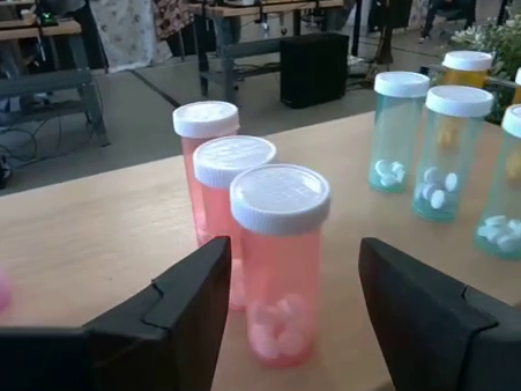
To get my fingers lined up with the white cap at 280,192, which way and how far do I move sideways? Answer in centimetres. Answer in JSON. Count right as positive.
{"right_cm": -0.7}
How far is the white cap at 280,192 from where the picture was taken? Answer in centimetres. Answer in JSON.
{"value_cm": 9.8}
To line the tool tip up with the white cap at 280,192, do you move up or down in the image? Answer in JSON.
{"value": "up"}
